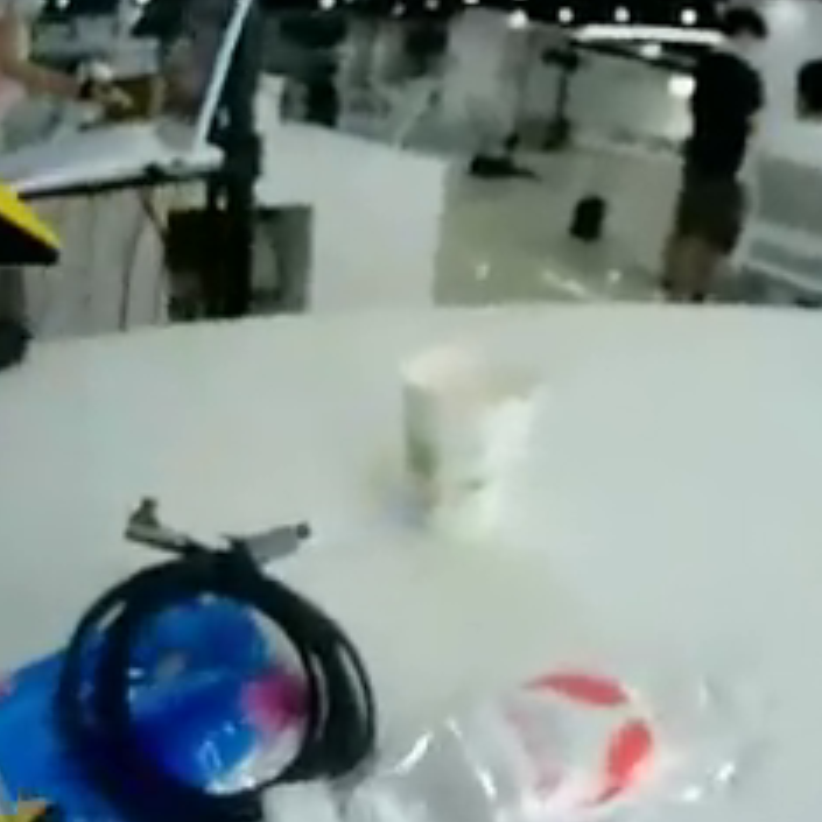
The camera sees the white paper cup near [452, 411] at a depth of 0.34 m.
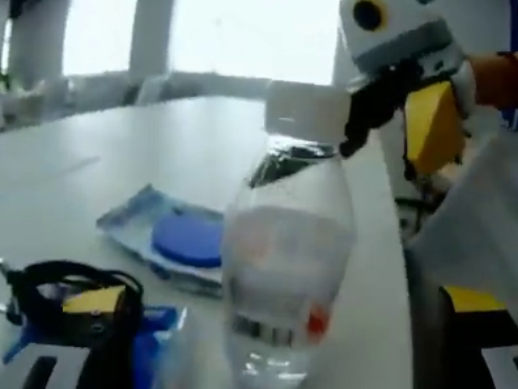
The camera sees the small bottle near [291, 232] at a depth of 0.09 m.
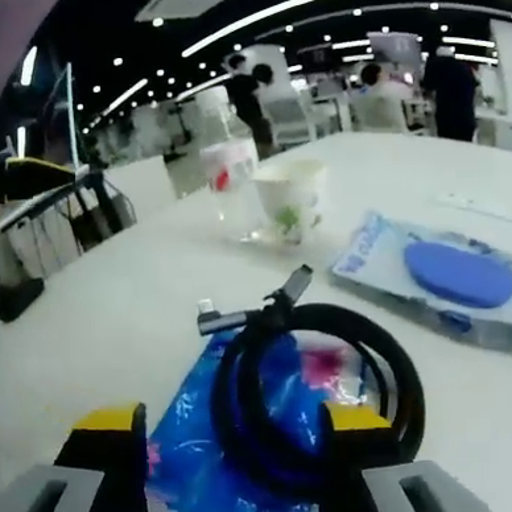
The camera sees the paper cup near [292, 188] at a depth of 0.22 m.
